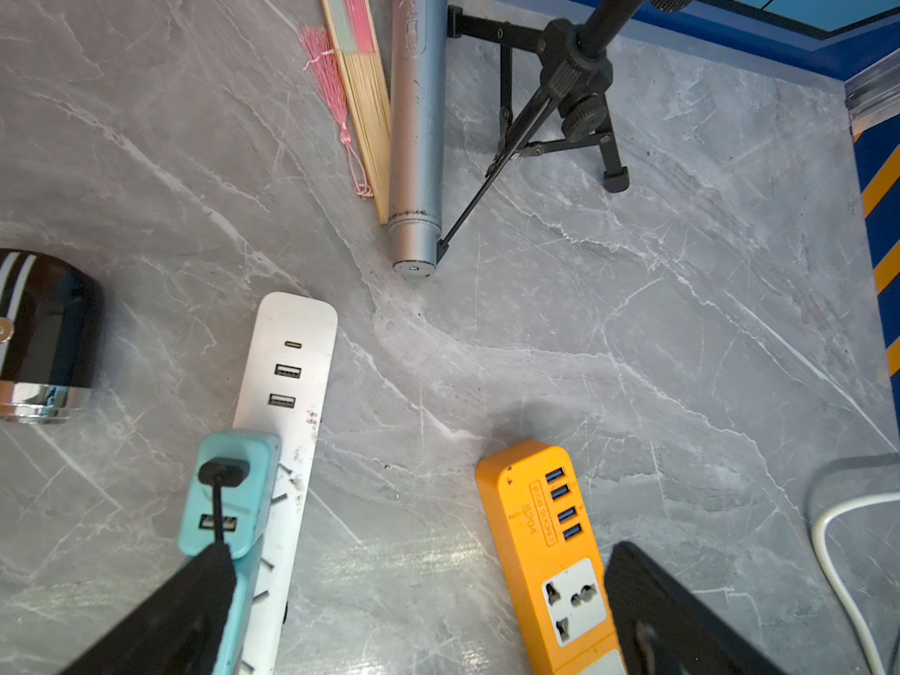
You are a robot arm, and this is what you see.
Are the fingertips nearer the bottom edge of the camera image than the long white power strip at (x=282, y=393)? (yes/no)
yes
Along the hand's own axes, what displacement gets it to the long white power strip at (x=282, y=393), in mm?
left by 70 millimeters, down by 21 millimeters and forward by 101 millimeters
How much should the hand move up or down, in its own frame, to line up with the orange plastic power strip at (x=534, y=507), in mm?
down by 87 millimeters
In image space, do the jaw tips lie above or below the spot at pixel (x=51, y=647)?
above
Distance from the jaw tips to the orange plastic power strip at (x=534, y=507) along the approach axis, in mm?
roughly 94 millimeters
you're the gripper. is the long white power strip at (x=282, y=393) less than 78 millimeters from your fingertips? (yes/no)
no
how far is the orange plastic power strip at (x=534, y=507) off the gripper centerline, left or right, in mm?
right by 62 millimeters
